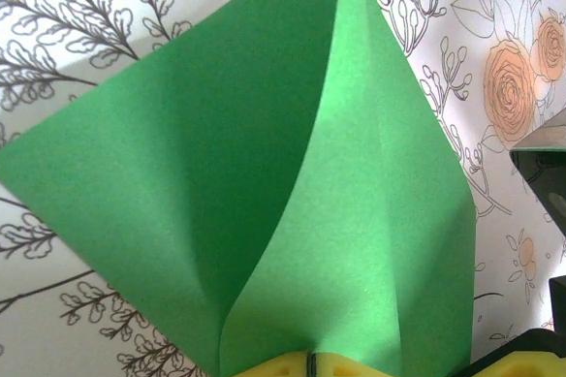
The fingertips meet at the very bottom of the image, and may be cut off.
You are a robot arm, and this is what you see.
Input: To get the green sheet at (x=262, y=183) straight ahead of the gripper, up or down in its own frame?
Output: Move up.
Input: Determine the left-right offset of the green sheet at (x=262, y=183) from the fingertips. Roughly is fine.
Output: 0.01 m left, approximately.
